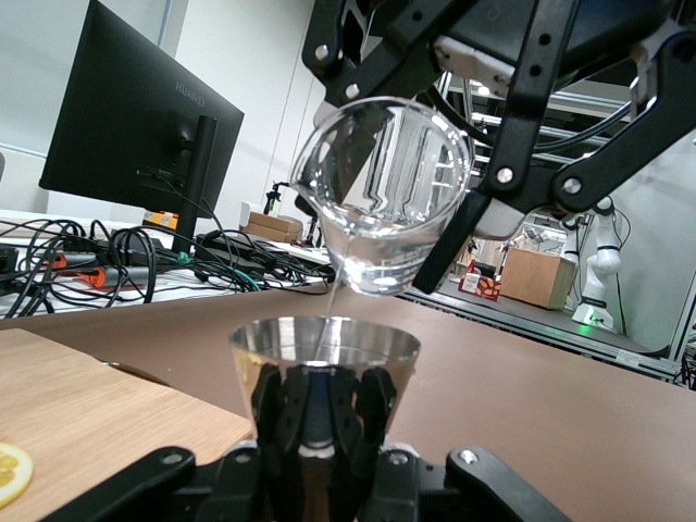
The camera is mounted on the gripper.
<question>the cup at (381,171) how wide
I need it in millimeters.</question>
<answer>75 millimetres</answer>
